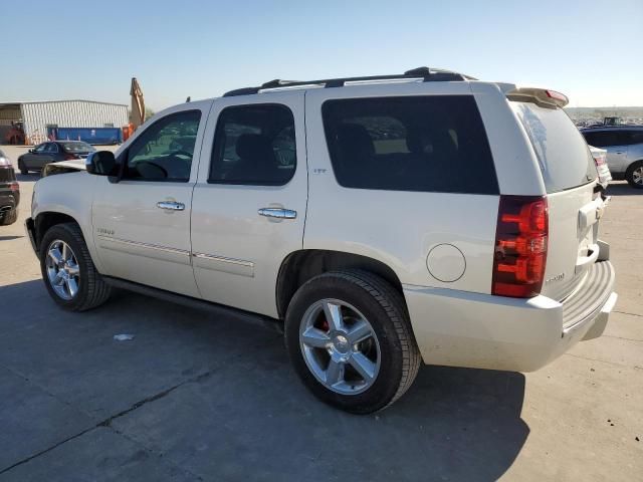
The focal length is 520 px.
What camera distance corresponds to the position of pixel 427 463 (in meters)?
2.68

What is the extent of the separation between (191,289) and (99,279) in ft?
4.27

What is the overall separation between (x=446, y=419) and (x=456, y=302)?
89 centimetres

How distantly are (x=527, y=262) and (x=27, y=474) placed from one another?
2.67 m

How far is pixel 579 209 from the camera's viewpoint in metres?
2.87

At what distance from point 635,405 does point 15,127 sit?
5615 centimetres

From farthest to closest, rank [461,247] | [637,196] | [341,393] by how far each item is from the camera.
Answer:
[637,196]
[341,393]
[461,247]

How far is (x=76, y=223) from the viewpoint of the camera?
4.80 metres

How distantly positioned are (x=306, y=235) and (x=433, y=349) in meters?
0.98

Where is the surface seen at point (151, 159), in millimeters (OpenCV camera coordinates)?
(-1364, -656, 4160)

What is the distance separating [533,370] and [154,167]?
308 cm

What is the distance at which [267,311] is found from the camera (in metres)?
3.51

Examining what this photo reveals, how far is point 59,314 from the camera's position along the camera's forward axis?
4844mm

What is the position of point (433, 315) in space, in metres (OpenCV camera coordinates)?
(0.59, 0.39, 2.74)

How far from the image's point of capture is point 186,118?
396 centimetres

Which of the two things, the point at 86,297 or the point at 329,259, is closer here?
the point at 329,259

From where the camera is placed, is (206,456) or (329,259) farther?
(329,259)

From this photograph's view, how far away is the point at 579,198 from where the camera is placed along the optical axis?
9.46 ft

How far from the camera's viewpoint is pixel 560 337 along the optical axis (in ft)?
8.48

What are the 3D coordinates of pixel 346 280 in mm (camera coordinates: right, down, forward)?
(142, 228, 2990)

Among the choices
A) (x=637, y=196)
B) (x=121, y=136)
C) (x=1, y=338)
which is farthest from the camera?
(x=121, y=136)

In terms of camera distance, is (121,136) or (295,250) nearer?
(295,250)

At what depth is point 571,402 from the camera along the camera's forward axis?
3301mm
